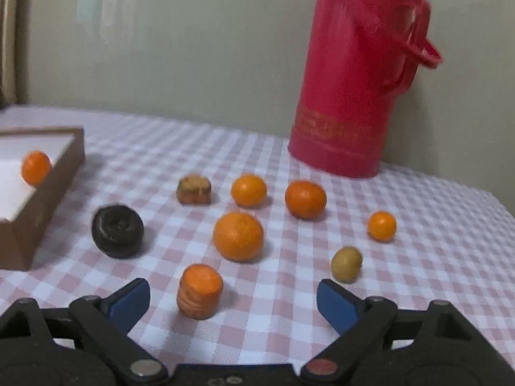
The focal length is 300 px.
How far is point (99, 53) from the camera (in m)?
0.527
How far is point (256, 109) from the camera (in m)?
0.534
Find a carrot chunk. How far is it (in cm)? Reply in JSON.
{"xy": [199, 297], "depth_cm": 17.0}
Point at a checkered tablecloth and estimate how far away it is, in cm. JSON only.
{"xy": [470, 274], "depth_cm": 24.1}
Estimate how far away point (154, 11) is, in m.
0.468
